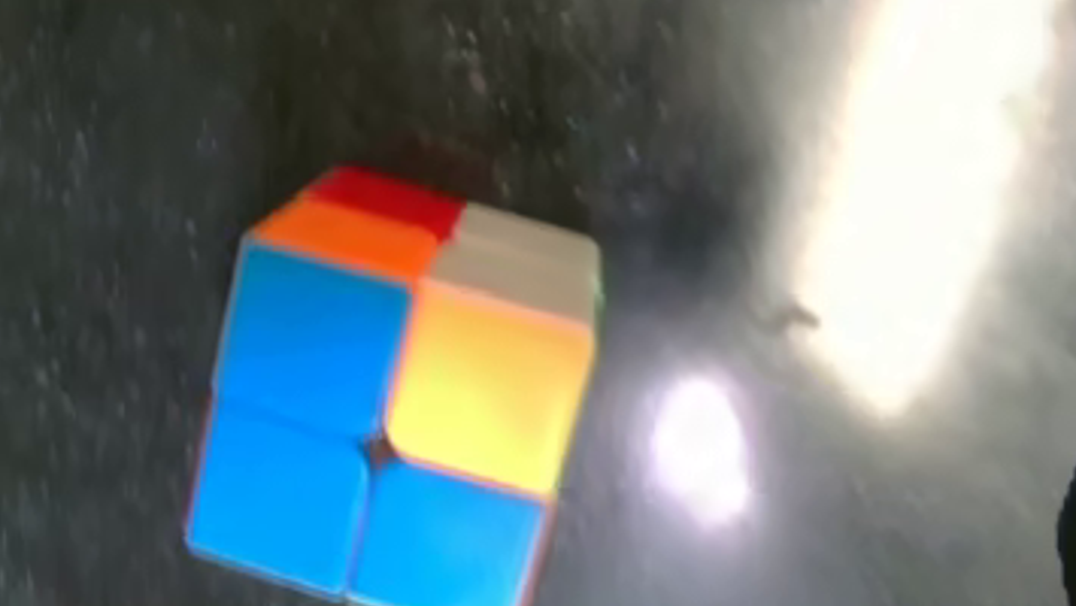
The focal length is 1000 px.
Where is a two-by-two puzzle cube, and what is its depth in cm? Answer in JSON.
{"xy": [410, 322], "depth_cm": 13.8}
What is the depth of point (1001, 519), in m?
0.083
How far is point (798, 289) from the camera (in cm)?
17.9
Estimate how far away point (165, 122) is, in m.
0.190
